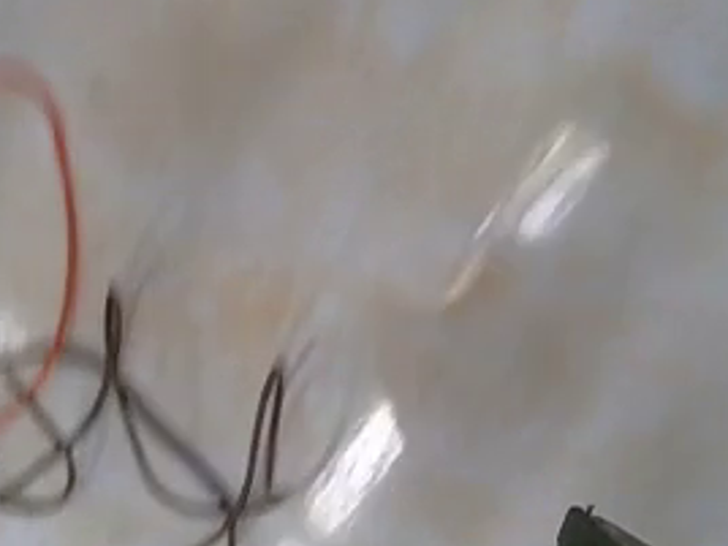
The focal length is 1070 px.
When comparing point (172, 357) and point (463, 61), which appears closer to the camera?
point (463, 61)

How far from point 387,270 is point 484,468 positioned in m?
0.047

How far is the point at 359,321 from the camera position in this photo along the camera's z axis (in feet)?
0.751

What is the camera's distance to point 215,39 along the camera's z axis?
23.4cm

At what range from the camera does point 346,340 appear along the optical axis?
230mm

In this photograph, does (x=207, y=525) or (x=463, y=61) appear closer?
(x=463, y=61)

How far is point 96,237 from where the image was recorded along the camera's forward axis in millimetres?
246

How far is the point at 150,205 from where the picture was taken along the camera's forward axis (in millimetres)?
241

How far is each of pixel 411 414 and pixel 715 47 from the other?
0.092 m

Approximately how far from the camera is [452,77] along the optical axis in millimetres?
220

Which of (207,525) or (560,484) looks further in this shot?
(207,525)

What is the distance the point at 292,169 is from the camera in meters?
0.231

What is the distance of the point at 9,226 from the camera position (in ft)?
0.827

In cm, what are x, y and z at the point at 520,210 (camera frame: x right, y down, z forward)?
(3.1, -1.2, 21.8)

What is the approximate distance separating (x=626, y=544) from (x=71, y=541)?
0.541 ft

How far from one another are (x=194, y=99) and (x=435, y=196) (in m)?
0.058

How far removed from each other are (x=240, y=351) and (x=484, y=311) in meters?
0.056

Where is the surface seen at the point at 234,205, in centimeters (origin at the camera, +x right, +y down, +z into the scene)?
(-2.8, -1.4, 23.5)

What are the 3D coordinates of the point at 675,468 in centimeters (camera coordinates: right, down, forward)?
(6.2, 3.9, 21.2)

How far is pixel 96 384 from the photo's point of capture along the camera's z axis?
24.8 centimetres

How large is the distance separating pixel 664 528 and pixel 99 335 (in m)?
0.133
